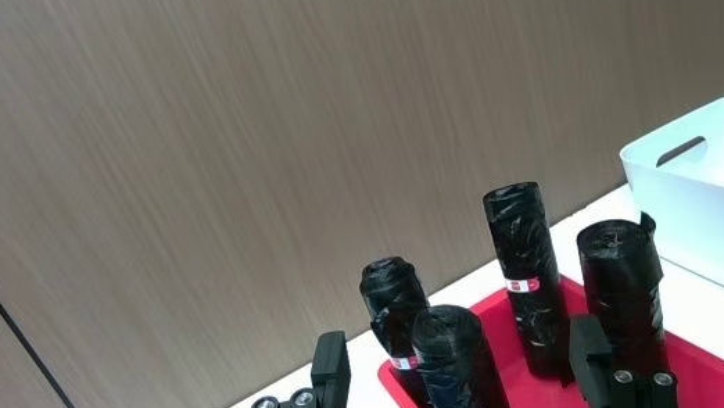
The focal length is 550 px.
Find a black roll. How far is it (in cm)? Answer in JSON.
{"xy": [457, 367], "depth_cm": 28.8}
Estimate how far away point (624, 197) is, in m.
0.714
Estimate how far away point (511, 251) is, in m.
0.423
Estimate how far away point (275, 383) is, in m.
0.560
